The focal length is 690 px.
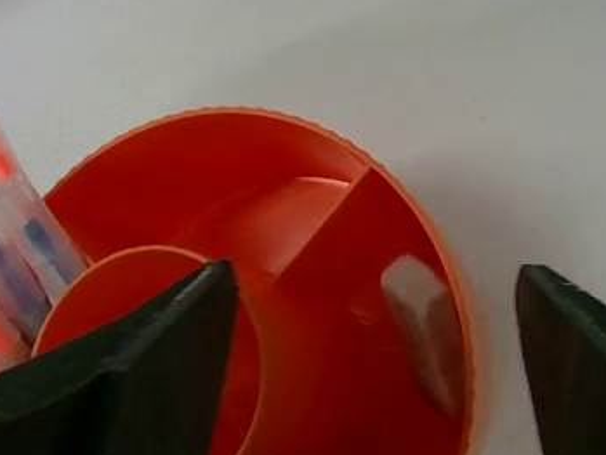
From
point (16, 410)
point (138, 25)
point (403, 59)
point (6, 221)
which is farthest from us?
point (138, 25)

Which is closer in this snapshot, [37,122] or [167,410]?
[167,410]

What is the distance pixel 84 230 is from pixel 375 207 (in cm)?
9.7

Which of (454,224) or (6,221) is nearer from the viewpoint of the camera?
(6,221)

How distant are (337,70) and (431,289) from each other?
0.119 metres

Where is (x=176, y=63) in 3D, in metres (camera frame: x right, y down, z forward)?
(-0.058, -0.076, 0.321)

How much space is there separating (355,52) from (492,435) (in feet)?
0.535

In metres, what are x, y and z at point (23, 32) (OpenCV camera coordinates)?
(-0.142, -0.100, 0.356)

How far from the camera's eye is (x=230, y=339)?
15.1cm

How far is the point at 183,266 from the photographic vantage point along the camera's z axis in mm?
183

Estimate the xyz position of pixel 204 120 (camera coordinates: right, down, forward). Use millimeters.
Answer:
(-30, -33, 215)

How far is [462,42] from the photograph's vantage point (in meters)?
0.275

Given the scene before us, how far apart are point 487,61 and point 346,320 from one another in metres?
0.121

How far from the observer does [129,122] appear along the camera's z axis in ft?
1.063

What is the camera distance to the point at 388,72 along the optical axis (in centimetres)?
28.4

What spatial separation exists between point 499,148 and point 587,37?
5.7cm

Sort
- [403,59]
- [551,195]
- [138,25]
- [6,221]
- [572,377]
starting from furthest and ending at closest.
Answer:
[138,25] > [403,59] > [551,195] > [6,221] > [572,377]

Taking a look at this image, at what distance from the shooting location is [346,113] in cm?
28.7

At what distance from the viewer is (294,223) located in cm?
26.4

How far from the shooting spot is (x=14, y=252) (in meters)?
0.198

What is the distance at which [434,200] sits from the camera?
0.877 feet

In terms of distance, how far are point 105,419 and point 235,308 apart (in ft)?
0.225

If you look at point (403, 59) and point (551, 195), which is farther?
point (403, 59)
